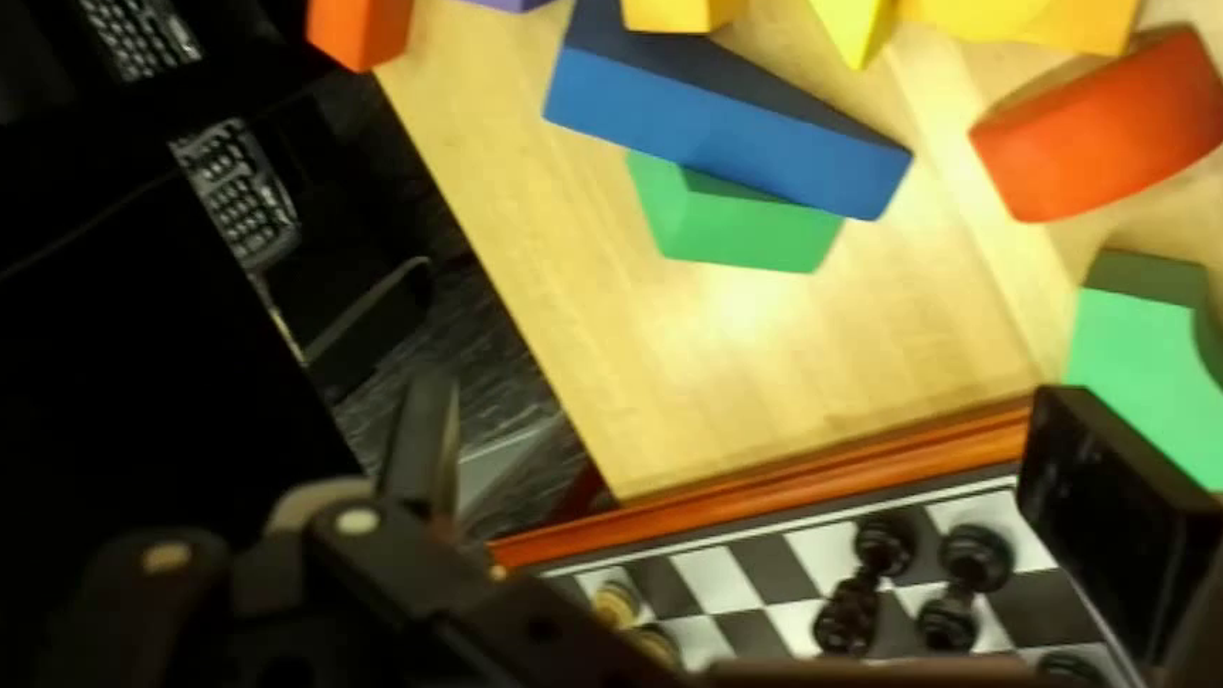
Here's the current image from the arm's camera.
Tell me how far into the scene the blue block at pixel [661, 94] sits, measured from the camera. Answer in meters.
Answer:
0.417 m
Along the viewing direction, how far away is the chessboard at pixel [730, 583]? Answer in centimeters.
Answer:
57.2 cm
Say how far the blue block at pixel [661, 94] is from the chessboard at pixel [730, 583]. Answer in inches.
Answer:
11.4 in
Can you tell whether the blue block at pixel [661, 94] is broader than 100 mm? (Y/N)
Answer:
N
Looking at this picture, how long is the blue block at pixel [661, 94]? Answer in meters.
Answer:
0.150 m
